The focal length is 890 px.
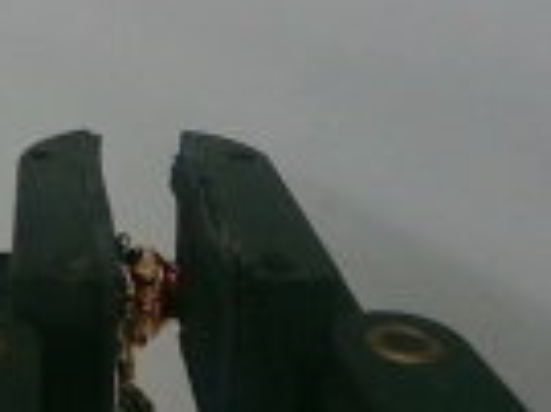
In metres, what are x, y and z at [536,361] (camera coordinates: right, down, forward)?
(0.042, 0.026, 0.166)

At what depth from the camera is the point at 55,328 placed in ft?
0.246

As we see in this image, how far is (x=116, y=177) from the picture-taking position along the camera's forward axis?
18.3 cm

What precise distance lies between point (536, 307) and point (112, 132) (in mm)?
87

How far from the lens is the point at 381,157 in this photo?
0.598 ft

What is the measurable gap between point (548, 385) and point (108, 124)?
3.75 inches

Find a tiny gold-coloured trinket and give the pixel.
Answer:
(140, 299)

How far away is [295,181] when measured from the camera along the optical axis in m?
0.181

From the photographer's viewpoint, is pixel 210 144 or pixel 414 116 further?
pixel 414 116

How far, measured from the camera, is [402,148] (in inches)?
7.20

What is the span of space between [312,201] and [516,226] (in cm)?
3.6

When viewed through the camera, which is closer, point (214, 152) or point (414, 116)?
point (214, 152)

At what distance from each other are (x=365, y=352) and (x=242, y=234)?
0.055 ft

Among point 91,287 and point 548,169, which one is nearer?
point 91,287

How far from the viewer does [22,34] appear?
19.9cm

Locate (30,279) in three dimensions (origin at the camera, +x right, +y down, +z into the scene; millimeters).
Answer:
(-21, 6, 74)

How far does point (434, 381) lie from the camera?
7.2cm

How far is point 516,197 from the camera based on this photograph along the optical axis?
7.01 inches
